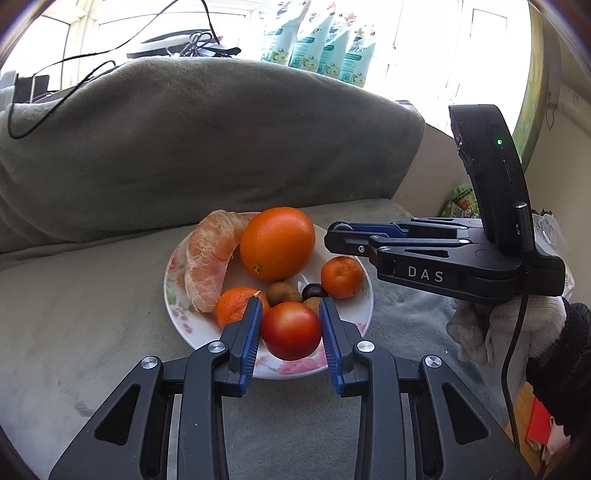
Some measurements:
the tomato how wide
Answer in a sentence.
The real-world width of the tomato is close to 0.029 m.
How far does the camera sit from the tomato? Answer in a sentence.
From the viewpoint of this photo, the tomato is 0.101 m away.
